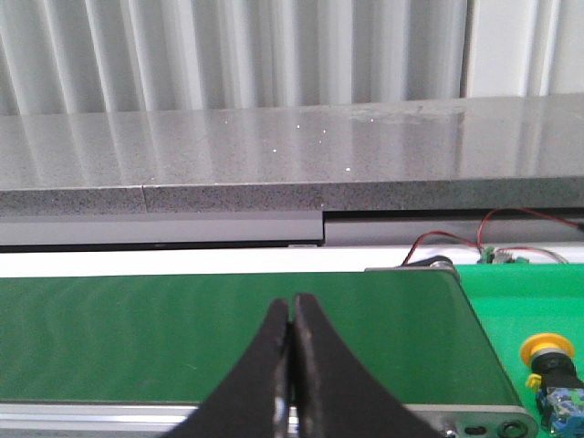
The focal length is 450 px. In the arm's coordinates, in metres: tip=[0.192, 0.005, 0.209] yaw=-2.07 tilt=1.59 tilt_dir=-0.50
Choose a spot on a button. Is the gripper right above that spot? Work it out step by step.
Button: pixel (550, 363)
Where the gripper would land: below the picture
Offset right in the picture ≈ 0.177 m
Offset up in the picture ≈ 0.182 m
Picture right, in the arm's axes = (cos(yaw), sin(yaw)) = (cos(-2.07), sin(-2.07)) = (-0.479, -0.878)
Picture up, in the arm's axes = (-sin(yaw), cos(yaw)) = (0.878, -0.479)
Move = offset right × picture right + offset up × picture up = 0.177 × (-0.479, -0.878) + 0.182 × (0.878, -0.479) = (0.075, -0.243) m
Goal = tip + move = (0.192, 0.005) + (0.075, -0.243) = (0.267, -0.238) m
Length of the move = √(0.075² + (-0.243)²) = 0.254 m
Lined up (within 0.02 m)? 0.254 ≥ 0.02, so no
